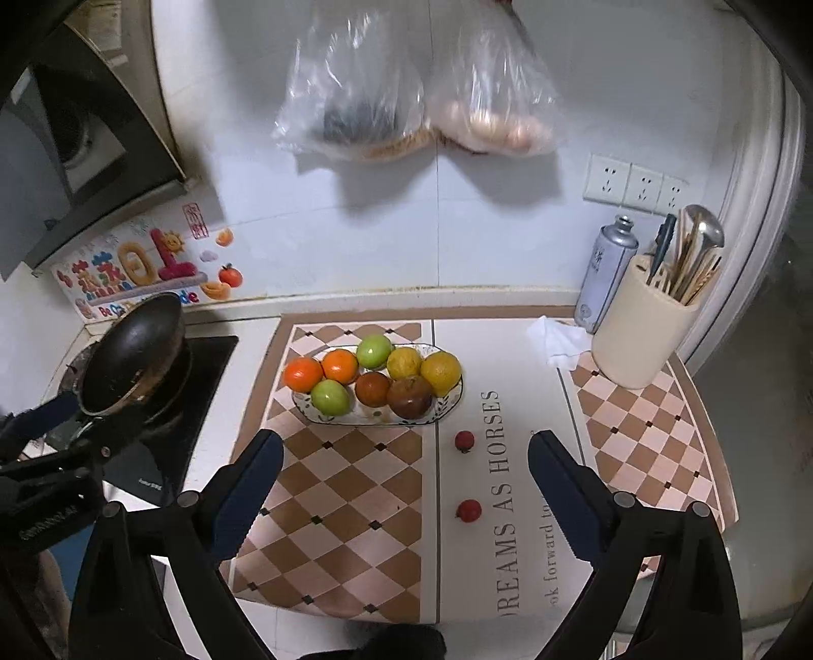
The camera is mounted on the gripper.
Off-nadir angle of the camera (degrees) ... 45
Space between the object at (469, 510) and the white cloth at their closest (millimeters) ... 286
